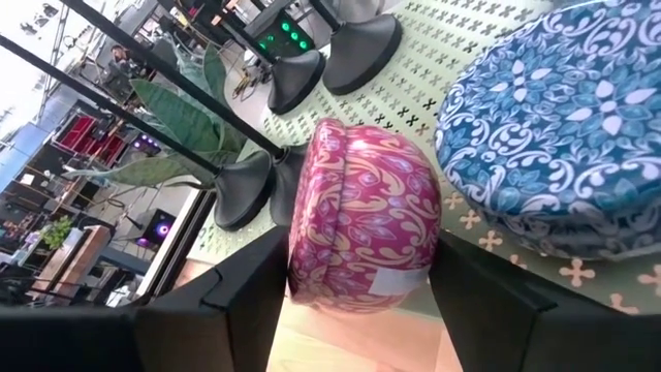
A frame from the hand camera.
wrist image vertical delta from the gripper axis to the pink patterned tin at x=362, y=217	Up 19 millimeters
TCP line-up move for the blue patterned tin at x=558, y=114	Right 41 millimeters / up 44 millimeters
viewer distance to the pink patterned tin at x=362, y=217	82 millimeters
